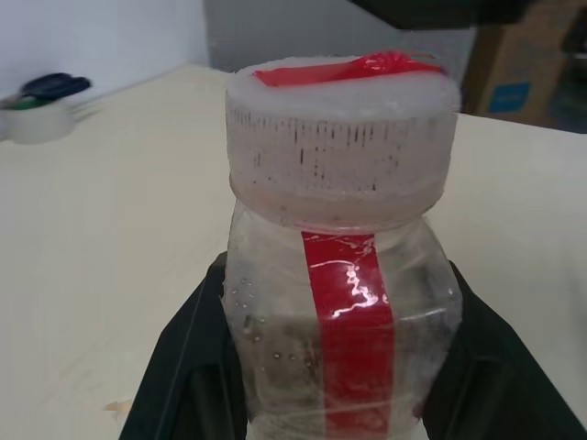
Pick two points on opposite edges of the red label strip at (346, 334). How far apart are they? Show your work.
Actual span ≈ 1.2 cm
Edges: (321, 338), (393, 329)
Span in the image = √((393 − 321)² + (338 − 329)²) = 73 px
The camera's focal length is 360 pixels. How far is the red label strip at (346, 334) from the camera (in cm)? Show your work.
Depth = focal length × actual span ÷ span in the image = 360 × 1.2 ÷ 73 = 5.9 cm
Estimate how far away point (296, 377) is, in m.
0.06
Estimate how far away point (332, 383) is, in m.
0.06
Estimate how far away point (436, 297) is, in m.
0.06
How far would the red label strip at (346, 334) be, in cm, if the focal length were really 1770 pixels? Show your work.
Depth = focal length × actual span ÷ span in the image = 1770 × 1.2 ÷ 73 = 29.1 cm
